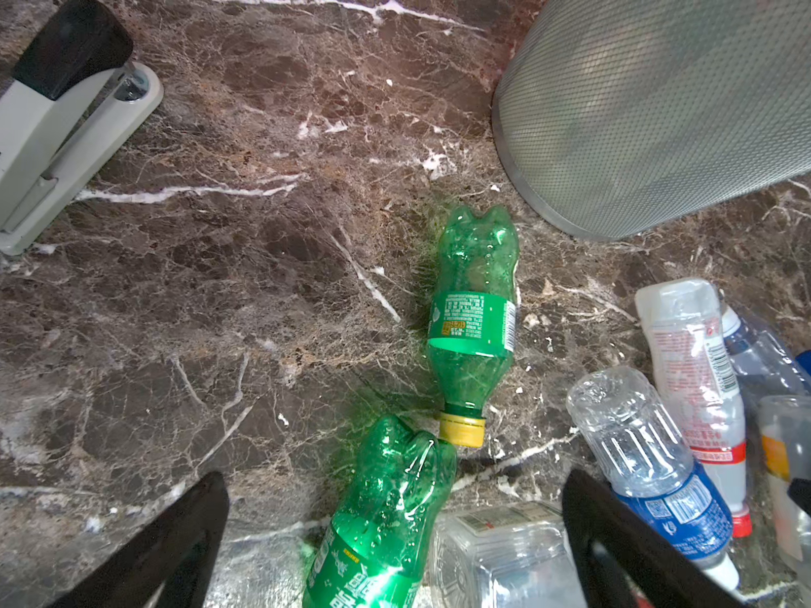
Query: Is the tool tip left of the printed label at column 349, row 581?
A. No
B. Yes
Result: A
Query: Is the gripper lined up with the yellow cap to within 4.1 cm?
A. No
B. Yes
Result: A
Query: how much further does the gripper need to advance to be level with the printed label at column 349, row 581
A. 1.7 cm
B. 3.6 cm
Result: B
Query: What advance is still needed to bring the fingertips level with the yellow cap?
A. 5.2 cm
B. 10.2 cm
Result: B
